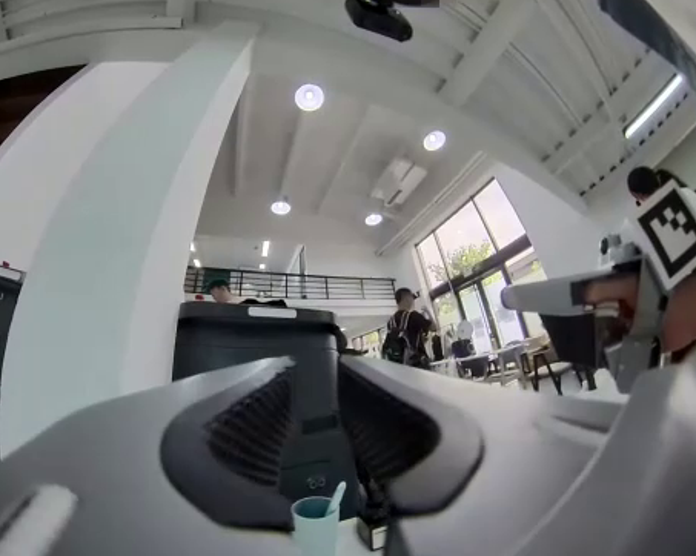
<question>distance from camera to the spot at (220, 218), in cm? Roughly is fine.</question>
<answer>Approx. 603 cm.</answer>
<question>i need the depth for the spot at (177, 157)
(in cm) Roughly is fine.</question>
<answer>Approx. 33 cm.</answer>
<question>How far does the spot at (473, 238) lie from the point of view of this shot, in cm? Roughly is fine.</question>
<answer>Approx. 554 cm.</answer>
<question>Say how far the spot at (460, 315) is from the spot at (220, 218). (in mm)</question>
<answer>Approx. 7146 mm.</answer>
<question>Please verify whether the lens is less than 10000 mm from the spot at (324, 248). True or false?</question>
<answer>True.</answer>
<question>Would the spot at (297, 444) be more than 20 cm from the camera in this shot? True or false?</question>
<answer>True.</answer>
